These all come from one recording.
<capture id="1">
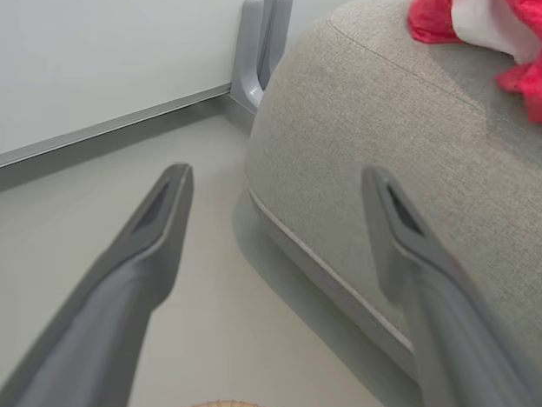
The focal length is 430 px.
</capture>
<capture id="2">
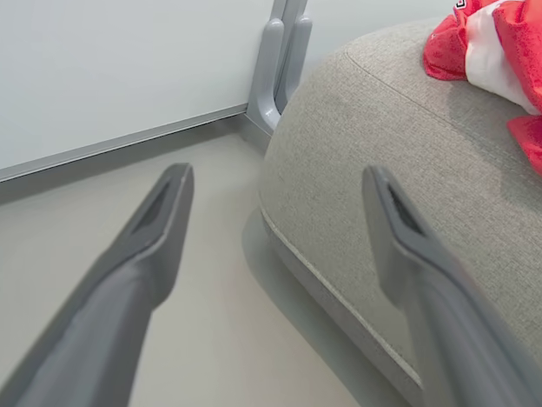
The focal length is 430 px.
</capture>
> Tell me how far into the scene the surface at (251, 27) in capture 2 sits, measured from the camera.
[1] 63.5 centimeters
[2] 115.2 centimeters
[1]
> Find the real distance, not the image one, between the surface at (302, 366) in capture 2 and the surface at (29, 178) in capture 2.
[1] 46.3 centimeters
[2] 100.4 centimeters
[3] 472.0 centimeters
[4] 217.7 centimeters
[1]
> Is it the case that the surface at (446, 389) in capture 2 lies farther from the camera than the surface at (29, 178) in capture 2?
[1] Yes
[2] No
[2]
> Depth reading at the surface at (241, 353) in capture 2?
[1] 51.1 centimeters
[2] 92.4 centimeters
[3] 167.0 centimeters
[1]
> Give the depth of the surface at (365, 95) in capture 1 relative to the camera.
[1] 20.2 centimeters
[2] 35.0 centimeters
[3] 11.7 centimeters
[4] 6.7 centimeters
[2]
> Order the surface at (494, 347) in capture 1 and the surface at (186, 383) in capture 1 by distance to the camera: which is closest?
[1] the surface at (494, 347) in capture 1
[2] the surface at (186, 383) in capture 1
[1]
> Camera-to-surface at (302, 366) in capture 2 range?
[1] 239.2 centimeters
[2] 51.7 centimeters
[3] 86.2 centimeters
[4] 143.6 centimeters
[2]
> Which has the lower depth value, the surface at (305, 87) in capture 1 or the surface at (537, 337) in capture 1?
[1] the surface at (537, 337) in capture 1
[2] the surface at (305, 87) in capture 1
[1]
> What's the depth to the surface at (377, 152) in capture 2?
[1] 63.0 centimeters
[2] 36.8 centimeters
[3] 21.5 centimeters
[2]
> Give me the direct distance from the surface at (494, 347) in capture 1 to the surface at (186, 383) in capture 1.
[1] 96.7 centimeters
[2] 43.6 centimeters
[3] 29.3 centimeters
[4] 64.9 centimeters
[2]
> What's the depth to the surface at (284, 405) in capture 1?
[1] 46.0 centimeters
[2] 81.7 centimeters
[1]
